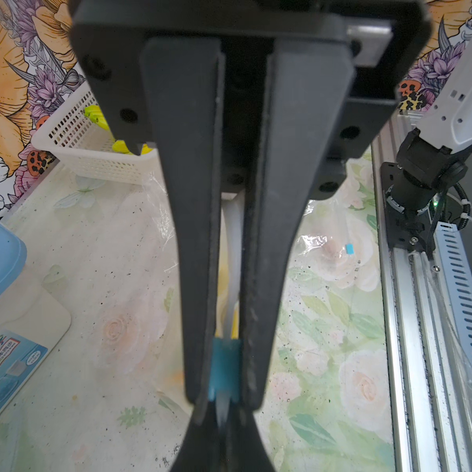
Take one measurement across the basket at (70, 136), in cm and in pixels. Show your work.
Actual size: about 21.4 cm
Opposite edges: (56, 110), (130, 183)
Size in pixels = sqrt((130 - 56)^2 + (183 - 110)^2) = 104 px
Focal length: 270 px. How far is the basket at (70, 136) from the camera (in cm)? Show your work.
Distance from the camera = focal length * actual size / size in pixels = 270 * 21.4 / 104 = 55.6 cm
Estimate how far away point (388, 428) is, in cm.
31.4
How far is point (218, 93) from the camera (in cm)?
6.3
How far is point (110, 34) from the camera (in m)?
0.061
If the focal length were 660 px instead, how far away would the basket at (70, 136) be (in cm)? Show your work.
Distance from the camera = focal length * actual size / size in pixels = 660 * 21.4 / 104 = 135.8 cm
